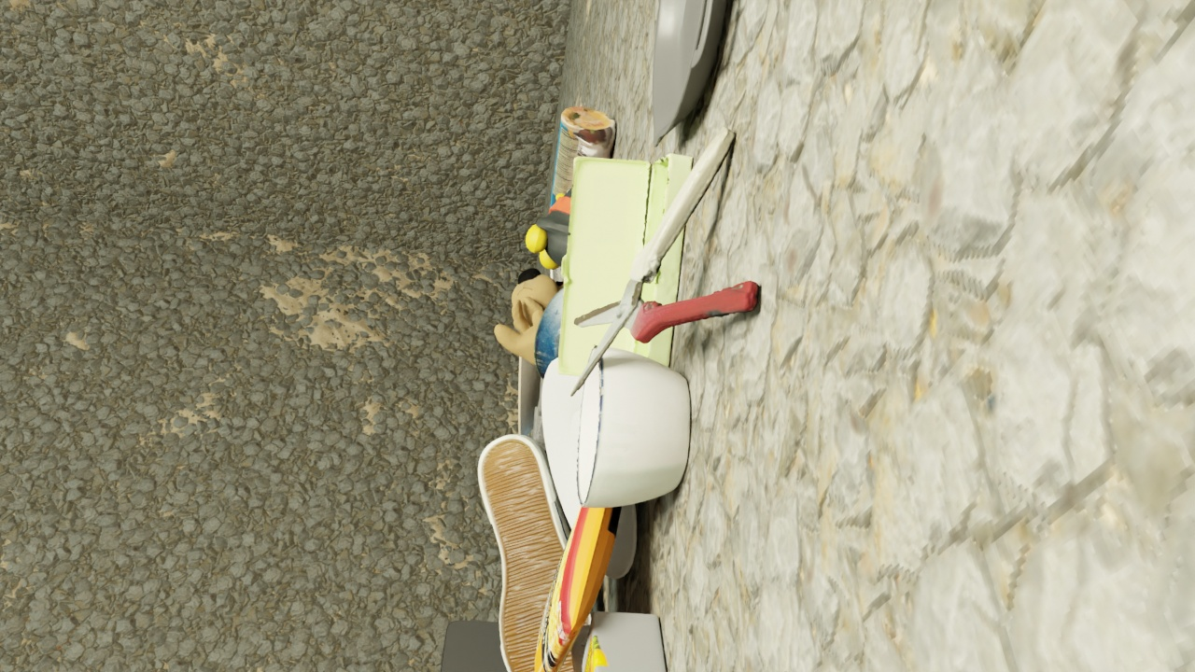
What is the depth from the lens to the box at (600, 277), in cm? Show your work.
Edges: (598, 158), (574, 375)
Physical size across the view ≈ 17.9 cm
Size in pixels = √((598 - 574)² + (375 - 158)²) = 218 px
Focal length ≈ 860 px
Depth = focal length · physical size / size in pixels = 860 · 17.9 / 218 = 70.6 cm
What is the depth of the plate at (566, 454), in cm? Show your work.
Edges: (542, 379), (626, 574)
Physical size across the view ≈ 19.7 cm
Size in pixels = √((626 - 542)² + (574 - 379)²) = 212 px
Depth = focal length · physical size / size in pixels = 860 · 19.7 / 212 = 79.9 cm
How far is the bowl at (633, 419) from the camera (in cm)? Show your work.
Edges: (623, 351), (623, 506)
Physical size across the view ≈ 11.0 cm
Size in pixels = 506 - 351 = 155 px
Depth = focal length · physical size / size in pixels = 860 · 11.0 / 155 = 61.0 cm
